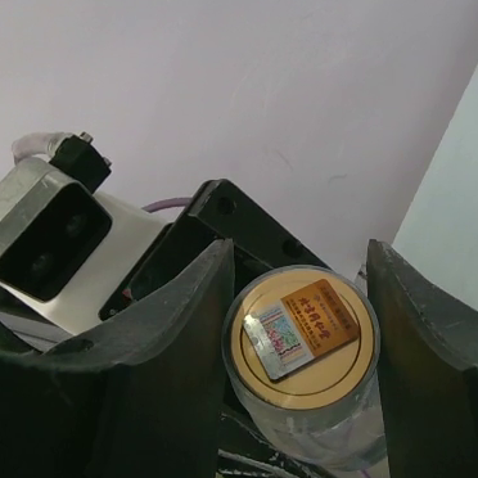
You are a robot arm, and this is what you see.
The gold lid measures 0.035 meters across.
